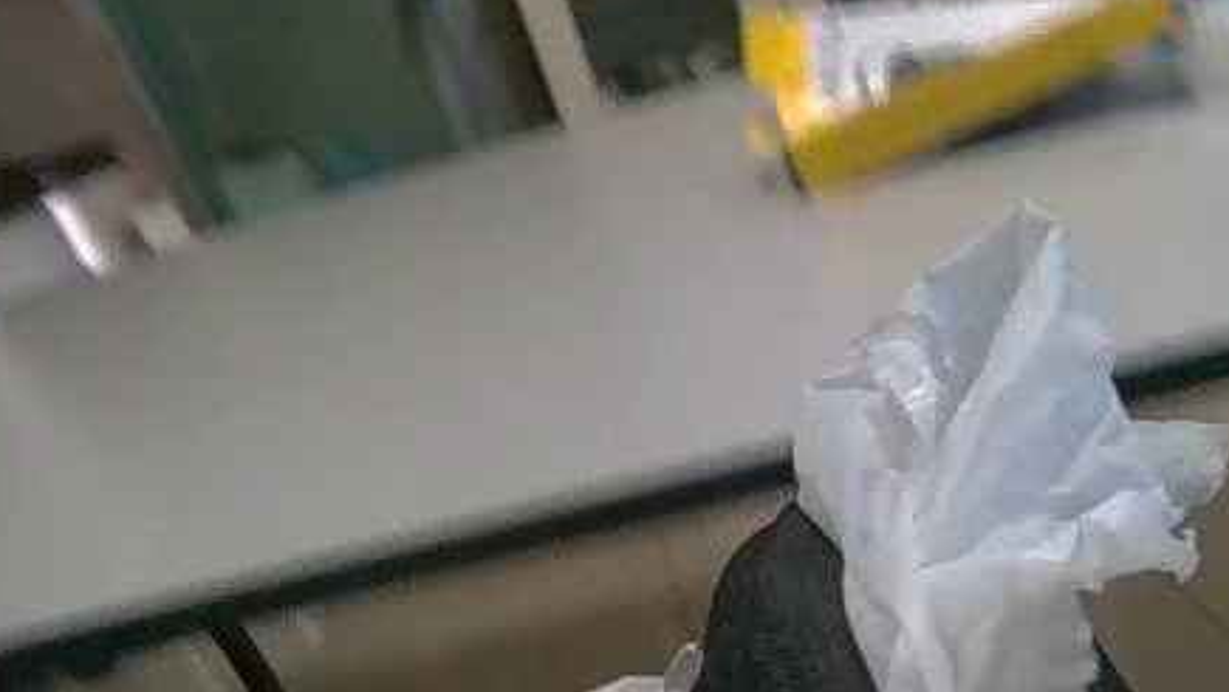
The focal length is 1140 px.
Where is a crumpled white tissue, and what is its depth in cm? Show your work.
Location: (987, 515)
Endpoints: (851, 632), (1194, 537)
Span in pixels = √((1194 − 851)² + (632 − 537)²) = 356 px
Physical span ≈ 2.4 cm
Distance from the camera = focal length × physical span ÷ span in pixels = 1140 × 2.4 ÷ 356 = 7.7 cm
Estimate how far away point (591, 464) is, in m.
0.35
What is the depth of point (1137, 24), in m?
0.48
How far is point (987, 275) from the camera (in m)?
0.10
